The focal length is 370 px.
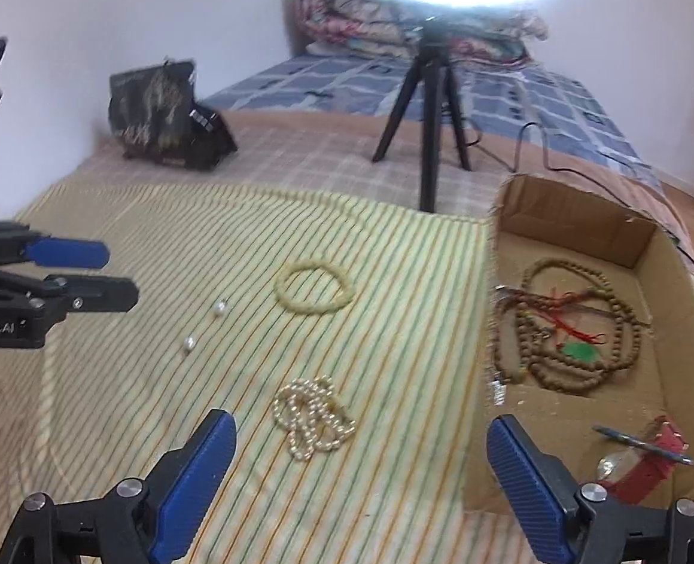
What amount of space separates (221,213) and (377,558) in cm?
33.2

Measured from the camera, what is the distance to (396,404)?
0.21 m

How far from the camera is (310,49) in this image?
103.6 centimetres

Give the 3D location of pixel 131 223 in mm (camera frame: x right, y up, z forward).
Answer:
(-243, 71, 362)

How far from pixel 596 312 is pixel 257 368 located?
0.26 m

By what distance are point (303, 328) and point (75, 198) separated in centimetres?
42.8

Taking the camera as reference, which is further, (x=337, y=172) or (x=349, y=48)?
(x=349, y=48)

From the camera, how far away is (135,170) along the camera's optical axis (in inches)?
18.13

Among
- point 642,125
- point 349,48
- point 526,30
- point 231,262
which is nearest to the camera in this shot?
point 231,262

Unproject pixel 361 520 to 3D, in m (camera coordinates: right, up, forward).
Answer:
(0.007, -0.123, 0.162)

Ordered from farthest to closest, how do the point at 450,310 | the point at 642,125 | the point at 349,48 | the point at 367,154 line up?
the point at 642,125
the point at 349,48
the point at 367,154
the point at 450,310

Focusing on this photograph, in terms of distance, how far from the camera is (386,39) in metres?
0.94

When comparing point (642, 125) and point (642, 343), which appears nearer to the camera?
point (642, 343)

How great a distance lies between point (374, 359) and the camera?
0.23m

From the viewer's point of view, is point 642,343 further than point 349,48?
No

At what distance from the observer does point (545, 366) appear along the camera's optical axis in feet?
0.72

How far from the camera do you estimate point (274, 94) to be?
0.71m

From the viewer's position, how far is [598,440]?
0.17 metres

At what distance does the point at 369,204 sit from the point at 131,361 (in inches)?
10.05

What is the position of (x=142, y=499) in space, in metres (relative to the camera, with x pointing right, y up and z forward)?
(-0.046, -0.047, 0.061)

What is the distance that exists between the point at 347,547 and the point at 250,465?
0.07 meters

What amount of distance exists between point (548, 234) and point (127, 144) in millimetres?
582

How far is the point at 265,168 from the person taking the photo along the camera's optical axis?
0.43m
